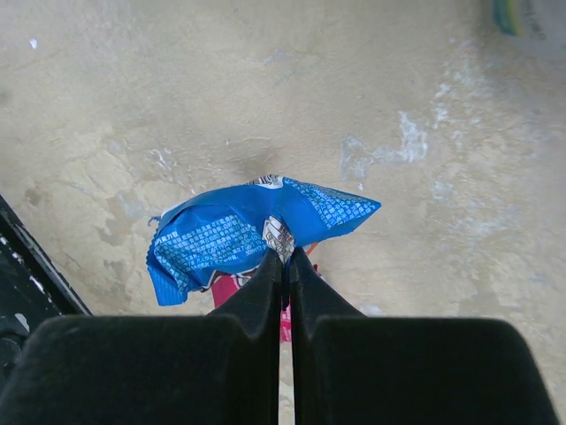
What's the distance from my viewpoint to the surface at [461, 28]?
Approx. 20.2cm.
Which is at less depth: the blue packet at [238, 235] or the surface at [454, 244]?
The blue packet at [238, 235].
From the camera, how far is the surface at [495, 311]?
Approx. 25.0cm.
Let me know the depth of the surface at [519, 32].
Approx. 18.7cm.
does the surface at [386, 357] sit further than 2cm away from the lens
(Y/N)
Y.
